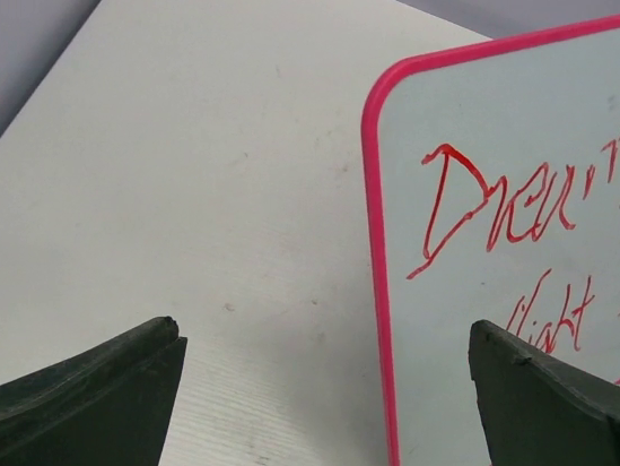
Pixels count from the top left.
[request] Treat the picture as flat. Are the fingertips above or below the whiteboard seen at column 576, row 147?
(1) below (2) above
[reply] (1)
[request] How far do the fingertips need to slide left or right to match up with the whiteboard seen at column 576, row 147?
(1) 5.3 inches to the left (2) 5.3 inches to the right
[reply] (2)
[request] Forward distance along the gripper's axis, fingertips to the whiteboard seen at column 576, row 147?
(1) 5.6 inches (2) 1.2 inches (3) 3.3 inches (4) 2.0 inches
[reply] (1)
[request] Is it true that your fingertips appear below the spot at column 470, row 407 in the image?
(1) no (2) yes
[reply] (1)
